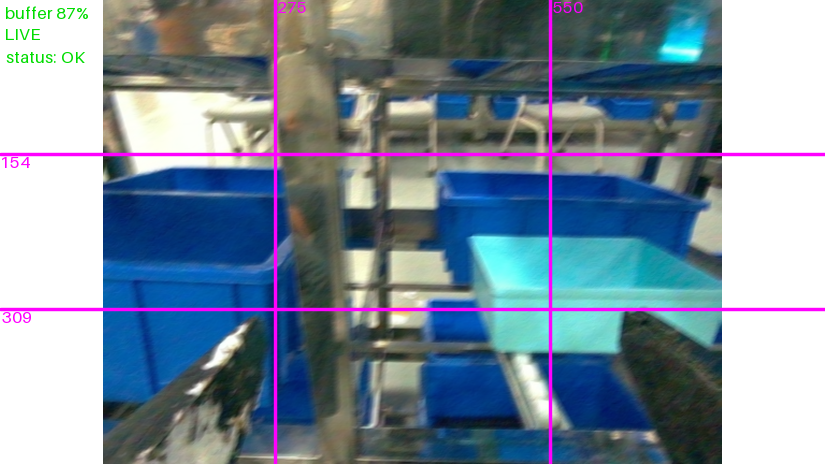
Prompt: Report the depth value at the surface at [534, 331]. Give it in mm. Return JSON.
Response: {"answer_mm": 591}

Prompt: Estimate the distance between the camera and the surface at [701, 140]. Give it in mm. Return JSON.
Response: {"answer_mm": 993}

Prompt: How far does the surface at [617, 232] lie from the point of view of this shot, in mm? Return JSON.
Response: {"answer_mm": 820}

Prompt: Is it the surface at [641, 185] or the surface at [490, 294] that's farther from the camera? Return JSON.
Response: {"answer": "surface at [641, 185]"}

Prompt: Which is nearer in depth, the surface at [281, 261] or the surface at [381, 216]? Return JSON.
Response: {"answer": "surface at [281, 261]"}

